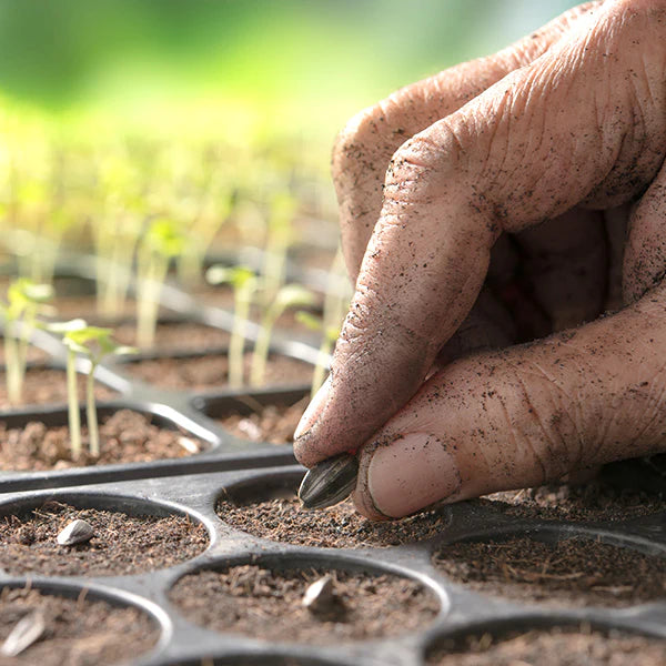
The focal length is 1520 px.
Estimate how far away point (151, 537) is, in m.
0.244
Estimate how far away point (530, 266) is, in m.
0.297
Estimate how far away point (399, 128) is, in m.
0.271
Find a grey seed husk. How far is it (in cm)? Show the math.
Position in the image: (329, 482)
Edges: (302, 502), (356, 461)
Span in the image = √((356 − 302)² + (502 − 461)²) = 68 px
True span ≈ 1.1 cm
Distance from the camera = focal length × true span / span in the image = 1520 × 1.1 / 68 = 24.6 cm
